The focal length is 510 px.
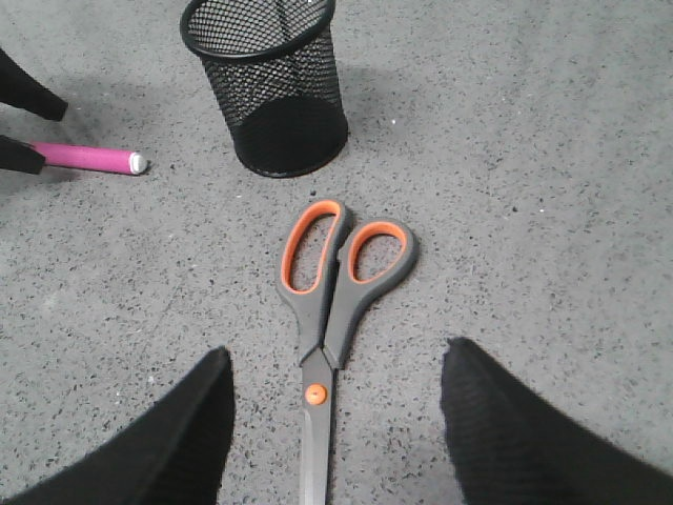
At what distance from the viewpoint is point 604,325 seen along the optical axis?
0.837 feet

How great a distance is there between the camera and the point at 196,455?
3.32 inches

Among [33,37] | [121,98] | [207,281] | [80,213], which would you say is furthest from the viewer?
[33,37]

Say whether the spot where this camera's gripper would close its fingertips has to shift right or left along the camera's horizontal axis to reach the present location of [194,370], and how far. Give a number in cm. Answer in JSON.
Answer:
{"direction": "left", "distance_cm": 2.9}

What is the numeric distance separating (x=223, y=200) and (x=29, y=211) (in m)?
0.140

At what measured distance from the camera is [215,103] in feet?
1.334

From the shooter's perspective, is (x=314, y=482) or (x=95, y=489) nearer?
(x=95, y=489)

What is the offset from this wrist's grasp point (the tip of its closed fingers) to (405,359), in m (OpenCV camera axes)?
(0.032, 0.027, 0.142)

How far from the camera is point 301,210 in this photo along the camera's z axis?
311 mm

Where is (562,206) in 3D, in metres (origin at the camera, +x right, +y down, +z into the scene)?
(0.129, -0.020, 0.301)

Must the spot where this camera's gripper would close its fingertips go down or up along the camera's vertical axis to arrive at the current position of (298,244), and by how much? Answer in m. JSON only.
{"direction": "up", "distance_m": 0.030}

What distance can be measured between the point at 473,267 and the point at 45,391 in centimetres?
24.0

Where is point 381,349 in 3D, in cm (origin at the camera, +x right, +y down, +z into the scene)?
(2.1, 5.6, 26.5)

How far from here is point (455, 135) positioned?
0.349 metres

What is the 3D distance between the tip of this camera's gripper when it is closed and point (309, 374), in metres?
0.144

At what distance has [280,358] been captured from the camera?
0.269 meters

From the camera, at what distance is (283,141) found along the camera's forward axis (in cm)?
32.9

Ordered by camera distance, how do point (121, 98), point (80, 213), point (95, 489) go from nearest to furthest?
point (95, 489), point (80, 213), point (121, 98)

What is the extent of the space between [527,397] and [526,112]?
0.304 metres

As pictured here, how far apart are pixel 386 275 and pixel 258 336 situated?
0.077 metres

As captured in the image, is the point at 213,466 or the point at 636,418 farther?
the point at 636,418

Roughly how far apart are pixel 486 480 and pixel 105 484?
0.060 m

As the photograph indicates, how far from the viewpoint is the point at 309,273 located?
29.8cm

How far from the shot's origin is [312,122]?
12.85 inches

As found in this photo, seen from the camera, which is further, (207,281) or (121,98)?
(121,98)

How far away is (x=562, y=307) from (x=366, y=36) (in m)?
0.281

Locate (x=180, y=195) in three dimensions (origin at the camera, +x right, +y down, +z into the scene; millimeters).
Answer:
(-109, -32, 350)
